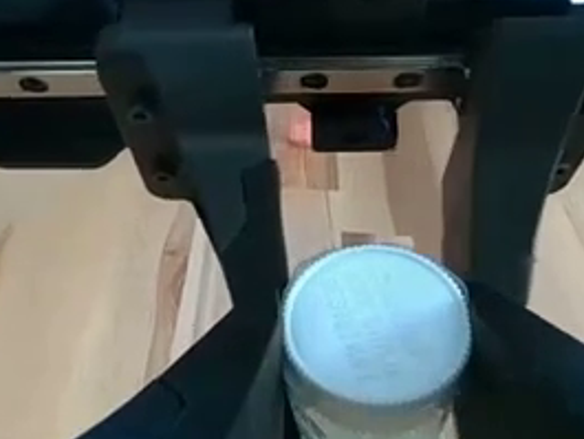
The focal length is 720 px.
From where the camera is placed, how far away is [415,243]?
16.94 inches

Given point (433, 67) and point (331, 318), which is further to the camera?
point (433, 67)

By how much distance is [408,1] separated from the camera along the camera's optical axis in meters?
0.14

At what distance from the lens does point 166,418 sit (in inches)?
2.63

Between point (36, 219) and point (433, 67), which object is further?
point (36, 219)

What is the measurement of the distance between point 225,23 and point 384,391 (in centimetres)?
7.7

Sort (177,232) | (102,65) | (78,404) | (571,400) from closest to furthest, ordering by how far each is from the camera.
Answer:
(571,400)
(102,65)
(78,404)
(177,232)

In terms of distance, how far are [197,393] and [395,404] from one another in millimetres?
32

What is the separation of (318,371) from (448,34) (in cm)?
8.1

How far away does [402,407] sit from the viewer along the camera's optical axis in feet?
0.31

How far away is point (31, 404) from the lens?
0.32m

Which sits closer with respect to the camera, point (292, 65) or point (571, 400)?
point (571, 400)

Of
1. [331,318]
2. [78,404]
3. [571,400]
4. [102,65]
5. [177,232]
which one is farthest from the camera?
[177,232]

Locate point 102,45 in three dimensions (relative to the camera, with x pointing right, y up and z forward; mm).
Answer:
(-35, 32, 132)

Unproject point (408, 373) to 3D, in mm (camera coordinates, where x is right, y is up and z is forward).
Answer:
(15, -20, 95)

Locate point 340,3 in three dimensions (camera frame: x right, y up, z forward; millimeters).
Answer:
(10, 44, 143)

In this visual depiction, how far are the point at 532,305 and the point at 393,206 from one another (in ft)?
0.35

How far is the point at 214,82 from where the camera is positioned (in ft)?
0.46

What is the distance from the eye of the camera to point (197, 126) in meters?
0.15

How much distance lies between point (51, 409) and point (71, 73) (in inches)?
8.60

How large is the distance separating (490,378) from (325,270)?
0.096ft

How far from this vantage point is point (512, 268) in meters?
0.14

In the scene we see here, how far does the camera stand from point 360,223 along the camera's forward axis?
441 mm
